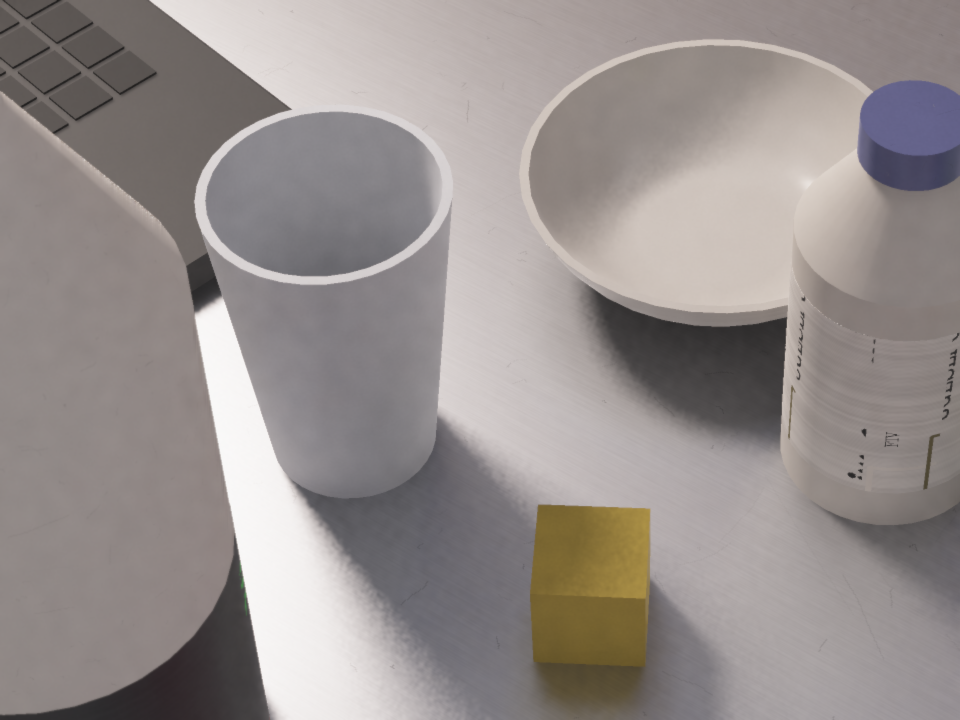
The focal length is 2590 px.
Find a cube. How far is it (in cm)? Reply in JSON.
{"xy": [590, 585], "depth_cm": 72.3}
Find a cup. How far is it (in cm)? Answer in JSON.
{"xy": [342, 332], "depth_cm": 72.3}
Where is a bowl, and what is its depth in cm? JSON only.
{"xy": [688, 174], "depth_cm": 87.4}
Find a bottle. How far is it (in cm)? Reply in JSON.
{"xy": [879, 317], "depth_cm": 70.9}
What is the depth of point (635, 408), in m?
0.809
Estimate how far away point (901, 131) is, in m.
0.691
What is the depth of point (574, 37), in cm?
93.0
